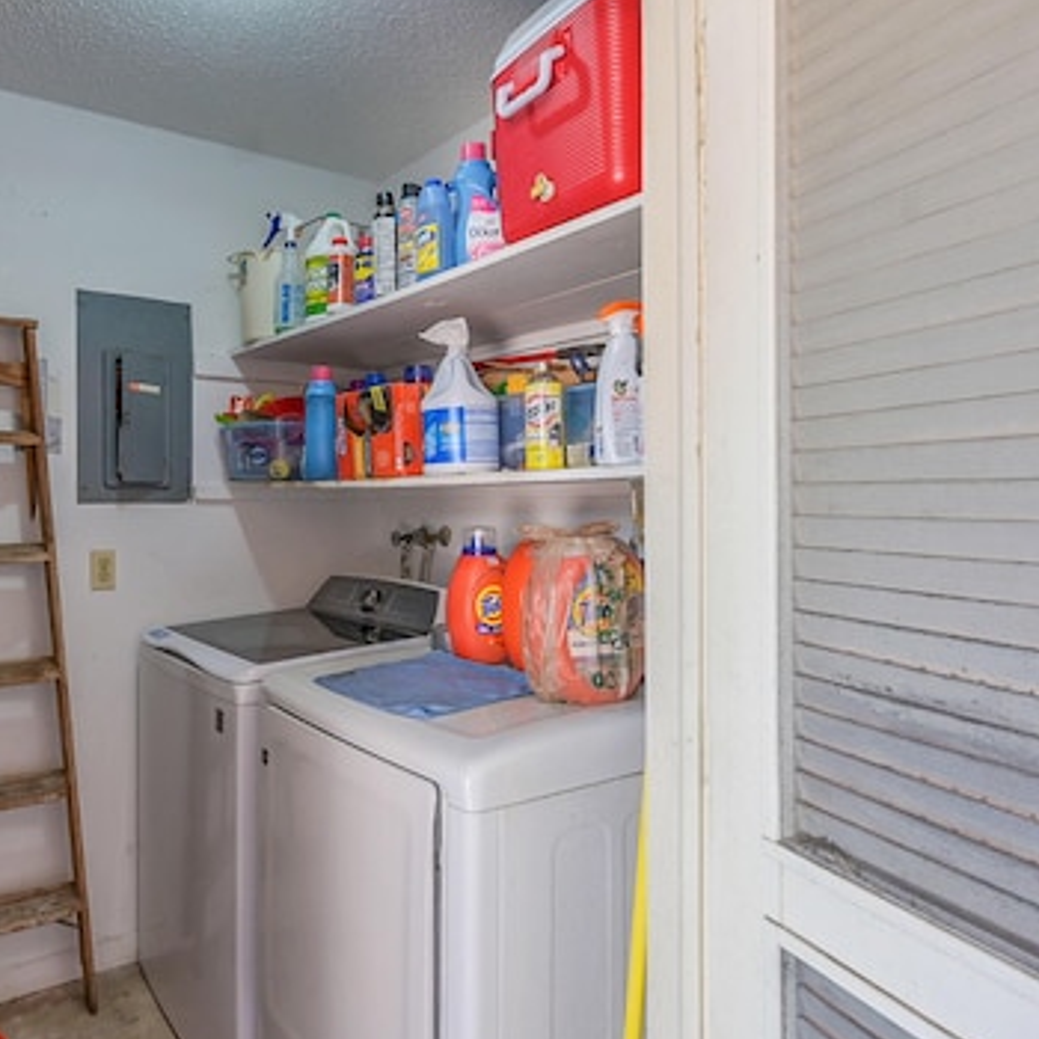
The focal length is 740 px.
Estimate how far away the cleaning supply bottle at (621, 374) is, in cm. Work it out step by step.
Opposite edges: (618, 302), (618, 465)
Physical size ~ 29.5 cm
Apparent size = 465 - 302 = 163 px
Distance from the camera = focal length * physical size / apparent size = 740 * 29.5 / 163 = 133.9 cm
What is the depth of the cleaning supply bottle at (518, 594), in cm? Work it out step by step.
Opposite edges: (533, 528), (510, 664)
Physical size ~ 30.0 cm
Apparent size = sqrt((533 - 510)**2 + (664 - 528)**2) = 138 px
Distance from the camera = focal length * physical size / apparent size = 740 * 30.0 / 138 = 160.9 cm
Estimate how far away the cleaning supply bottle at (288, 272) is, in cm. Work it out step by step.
Opposite edges: (291, 215), (288, 329)
Physical size ~ 34.1 cm
Apparent size = sqrt((291 - 288)**2 + (329 - 215)**2) = 114 px
Distance from the camera = focal length * physical size / apparent size = 740 * 34.1 / 114 = 221.4 cm
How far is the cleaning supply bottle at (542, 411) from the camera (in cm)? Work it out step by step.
Opposite edges: (545, 364), (544, 471)
Physical size ~ 21.5 cm
Apparent size = sqrt((545 - 544)**2 + (471 - 364)**2) = 107 px
Distance from the camera = focal length * physical size / apparent size = 740 * 21.5 / 107 = 148.7 cm
